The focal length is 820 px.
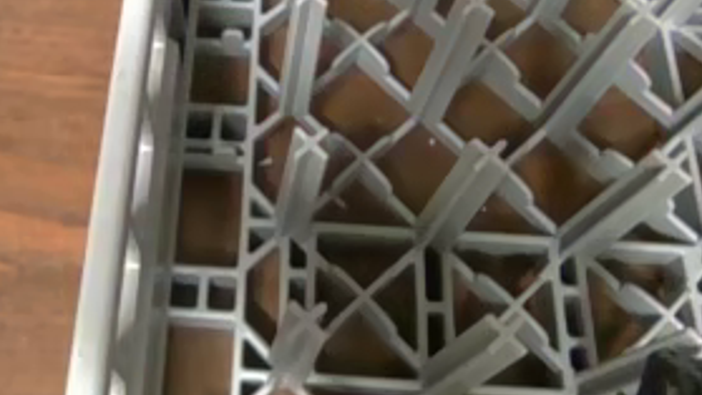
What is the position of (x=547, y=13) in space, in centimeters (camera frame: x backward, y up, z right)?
(-35.6, 7.8, 8.1)

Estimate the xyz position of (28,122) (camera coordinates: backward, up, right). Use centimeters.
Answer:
(-32.3, 3.1, -13.4)

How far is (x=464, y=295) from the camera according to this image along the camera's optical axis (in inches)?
12.20

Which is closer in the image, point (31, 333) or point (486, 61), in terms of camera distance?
point (31, 333)

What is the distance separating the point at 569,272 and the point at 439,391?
71 mm

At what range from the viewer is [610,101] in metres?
0.355

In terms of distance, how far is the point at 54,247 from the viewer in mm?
306

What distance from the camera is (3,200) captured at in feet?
1.017

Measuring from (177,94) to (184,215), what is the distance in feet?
0.155

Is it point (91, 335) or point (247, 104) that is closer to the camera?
point (91, 335)

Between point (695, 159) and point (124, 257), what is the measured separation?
23.4cm

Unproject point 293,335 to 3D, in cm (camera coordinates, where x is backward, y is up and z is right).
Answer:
(-25.7, -4.2, -1.9)

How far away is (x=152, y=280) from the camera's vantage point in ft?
0.860

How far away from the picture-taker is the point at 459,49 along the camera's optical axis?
0.281m

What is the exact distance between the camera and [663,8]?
1.185 ft

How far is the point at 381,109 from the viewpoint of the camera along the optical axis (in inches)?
13.35

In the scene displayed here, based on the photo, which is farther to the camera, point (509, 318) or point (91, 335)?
point (509, 318)

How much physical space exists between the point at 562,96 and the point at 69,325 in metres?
0.205

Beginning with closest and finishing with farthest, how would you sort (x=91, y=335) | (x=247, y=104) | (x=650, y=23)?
(x=91, y=335) < (x=650, y=23) < (x=247, y=104)

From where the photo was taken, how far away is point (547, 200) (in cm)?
33.7

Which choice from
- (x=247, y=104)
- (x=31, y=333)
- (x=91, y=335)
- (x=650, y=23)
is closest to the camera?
(x=91, y=335)

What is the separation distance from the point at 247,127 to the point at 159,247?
0.226ft

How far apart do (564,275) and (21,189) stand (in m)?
0.211
